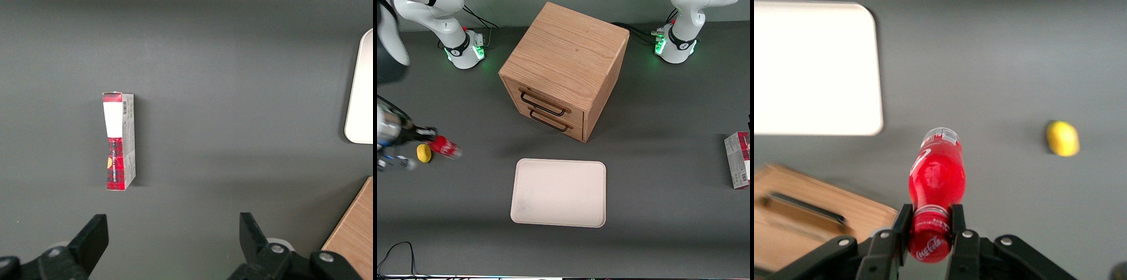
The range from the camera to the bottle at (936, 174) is 17.3 centimeters.
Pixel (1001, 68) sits 48.3 centimeters from the camera.
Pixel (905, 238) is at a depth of 12.5 centimeters.
